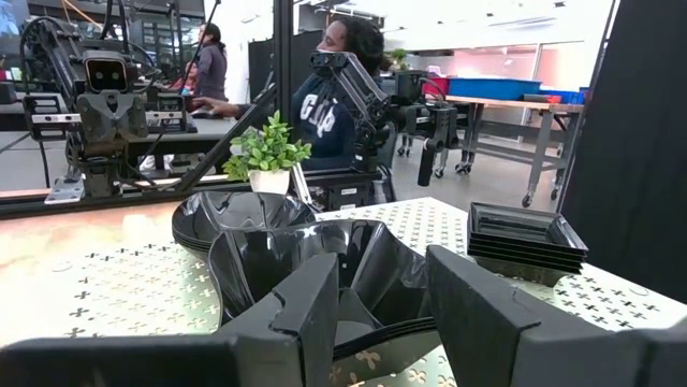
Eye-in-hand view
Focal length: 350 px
Query: The surface at (247, 321) or the surface at (93, 214): which one is farther away from the camera?
Result: The surface at (93, 214).
Query: Depth of the surface at (84, 178) from the viewer? Use mm. Roughly is fine. Don't use digits.
Result: Six hundred forty-seven millimetres.
Query: Is the surface at (552, 63) nearer the camera than the surface at (47, 286), or is it the reverse?
Result: The surface at (47, 286).
Query: Let me check the distance from the surface at (72, 232) to the surface at (552, 63). Use mm. Roughly is fine. Don't use digits.
Result: Four thousand nine hundred two millimetres.
Query: The surface at (72, 232) or the surface at (193, 134), which one's closer?
Result: The surface at (72, 232).
Query: Measure the surface at (93, 214) to the surface at (247, 321), straight line. Use mm. Roughly is fine. Don't use digits.
Result: Seven hundred three millimetres.
Query: Judging from the image, how far is the surface at (193, 134) from the surface at (84, 178)? Use mm. Roughly is fine. Don't use digits.
Result: Four hundred seventy-eight millimetres.
